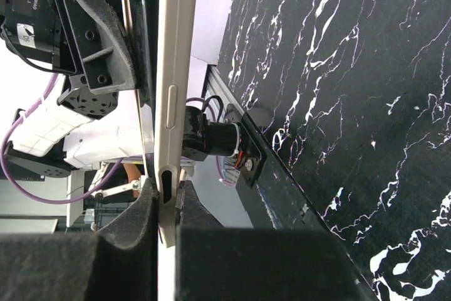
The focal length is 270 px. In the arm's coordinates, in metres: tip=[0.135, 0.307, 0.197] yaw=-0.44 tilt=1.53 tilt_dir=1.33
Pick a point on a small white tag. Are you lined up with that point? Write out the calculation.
Small white tag: at (25, 29)
Going straight down, the gripper lands at: (434, 202)
Gap right in the picture ≈ -0.047 m
Gap up in the picture ≈ 0.158 m
Picture right, in the arm's axes = (cos(yaw), sin(yaw)) = (cos(-0.44), sin(-0.44)) = (0.905, -0.426)
Picture up, in the arm's axes = (-sin(yaw), cos(yaw)) = (0.426, 0.905)
Move = gap right · picture right + gap up · picture up = -0.047 · (0.905, -0.426) + 0.158 · (0.426, 0.905) = (0.025, 0.163) m
Target = tip + move = (0.135, 0.307) + (0.025, 0.163) = (0.160, 0.470) m
Length of the move = √(0.025² + 0.163²) = 0.165 m
Lined up (within 0.02 m)? 0.165 ≥ 0.02, so no
